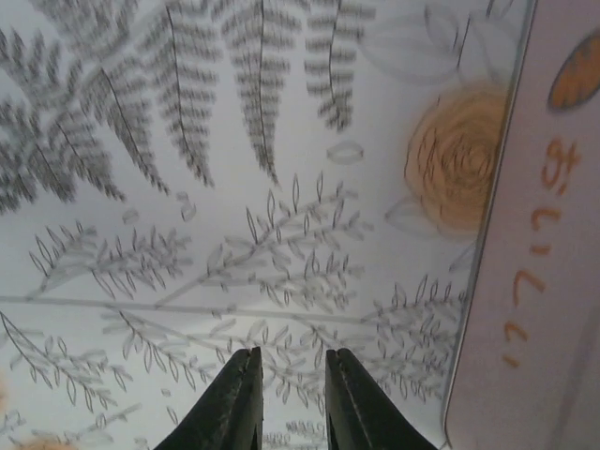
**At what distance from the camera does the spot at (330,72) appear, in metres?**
about 0.103 metres

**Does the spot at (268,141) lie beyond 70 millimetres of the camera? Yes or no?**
yes

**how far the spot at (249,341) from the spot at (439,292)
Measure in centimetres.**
about 5.8 centimetres

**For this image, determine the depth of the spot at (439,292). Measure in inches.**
about 4.7 inches

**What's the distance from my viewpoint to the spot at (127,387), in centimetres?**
about 12.9 centimetres

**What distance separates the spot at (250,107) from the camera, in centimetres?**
about 10.5 centimetres

